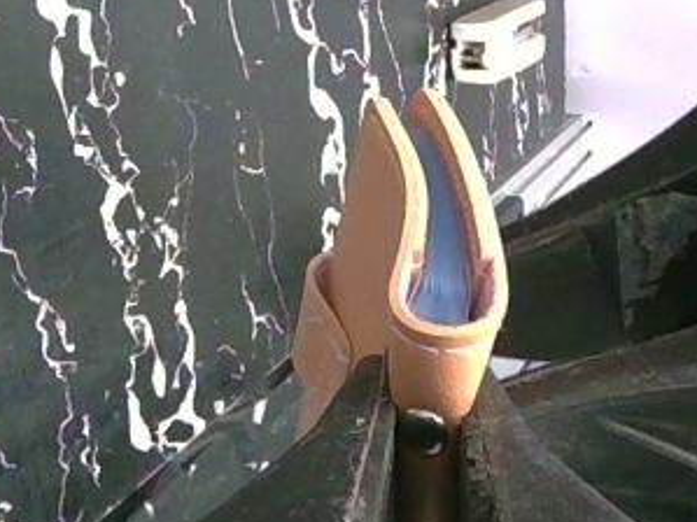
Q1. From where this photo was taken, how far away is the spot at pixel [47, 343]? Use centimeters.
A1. The camera is 29.9 cm from the spot at pixel [47, 343].

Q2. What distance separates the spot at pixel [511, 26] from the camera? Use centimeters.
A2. Roughly 54.6 cm from the viewpoint.

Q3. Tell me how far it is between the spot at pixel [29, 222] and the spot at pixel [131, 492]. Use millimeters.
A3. It's about 113 mm.

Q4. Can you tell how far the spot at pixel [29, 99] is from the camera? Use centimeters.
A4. About 28.0 cm from the camera.

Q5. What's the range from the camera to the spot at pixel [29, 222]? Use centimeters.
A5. 28.6 cm or so.

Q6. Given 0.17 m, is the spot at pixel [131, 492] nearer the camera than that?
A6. no

